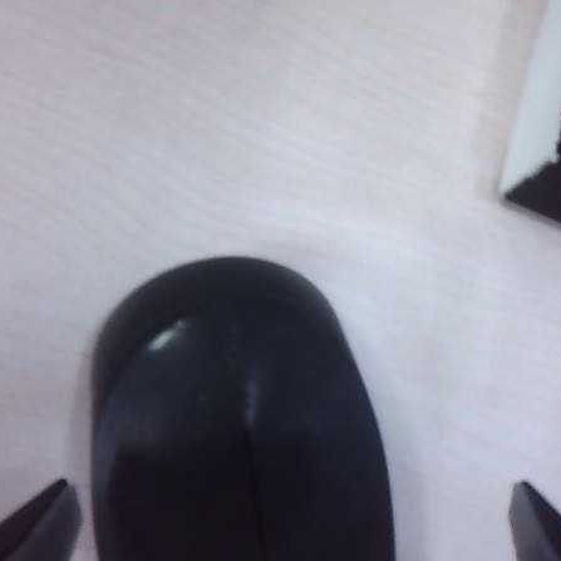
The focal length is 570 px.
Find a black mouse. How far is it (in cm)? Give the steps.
Position in the image: (240, 451)
Edge pixels: (94, 409), (372, 409)
Apparent size = 372 − 94 = 278 px
True size ≈ 5.9 cm
Depth = focal length × true size ÷ apparent size = 570 × 5.9 ÷ 278 = 12.1 cm
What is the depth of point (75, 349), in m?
0.14
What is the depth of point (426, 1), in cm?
18.0
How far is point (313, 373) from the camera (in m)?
0.12
